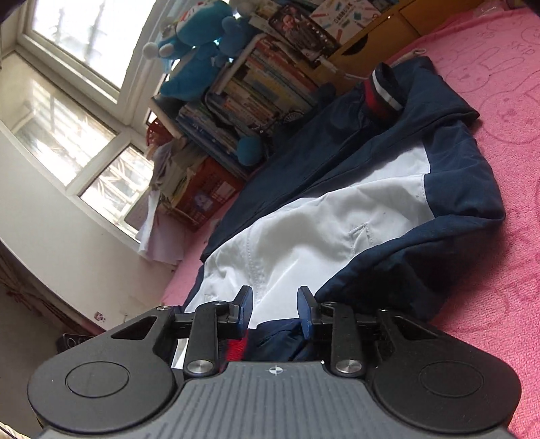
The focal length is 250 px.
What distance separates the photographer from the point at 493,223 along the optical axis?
90 mm

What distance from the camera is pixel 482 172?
0.104 metres

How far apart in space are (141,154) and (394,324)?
1194mm

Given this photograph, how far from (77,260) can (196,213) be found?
0.478m

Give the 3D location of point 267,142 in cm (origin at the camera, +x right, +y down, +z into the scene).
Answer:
(-2.3, -23.6, 63.2)

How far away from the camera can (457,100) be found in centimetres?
14.5

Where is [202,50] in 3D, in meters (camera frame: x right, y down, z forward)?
(-0.187, -0.465, 0.502)

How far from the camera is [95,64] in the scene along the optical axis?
73.3cm

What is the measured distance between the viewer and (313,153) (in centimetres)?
35.9

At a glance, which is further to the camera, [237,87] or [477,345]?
[237,87]

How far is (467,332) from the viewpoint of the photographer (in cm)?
8.8

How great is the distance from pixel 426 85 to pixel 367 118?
8.2 centimetres

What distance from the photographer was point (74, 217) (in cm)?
69.0

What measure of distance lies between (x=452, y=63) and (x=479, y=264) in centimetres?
28.6

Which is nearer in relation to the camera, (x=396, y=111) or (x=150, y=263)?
(x=396, y=111)

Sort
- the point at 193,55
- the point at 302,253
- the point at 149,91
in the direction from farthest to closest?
the point at 149,91, the point at 193,55, the point at 302,253

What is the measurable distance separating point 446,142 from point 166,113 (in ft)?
2.303

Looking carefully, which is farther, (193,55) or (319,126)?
(193,55)

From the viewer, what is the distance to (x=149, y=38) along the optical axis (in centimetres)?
57.5

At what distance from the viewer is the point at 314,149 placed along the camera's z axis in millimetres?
362

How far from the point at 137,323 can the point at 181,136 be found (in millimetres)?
711

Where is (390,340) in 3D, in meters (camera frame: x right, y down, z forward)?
(0.035, 0.032, 0.066)

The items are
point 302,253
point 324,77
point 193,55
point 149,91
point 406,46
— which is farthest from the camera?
point 149,91
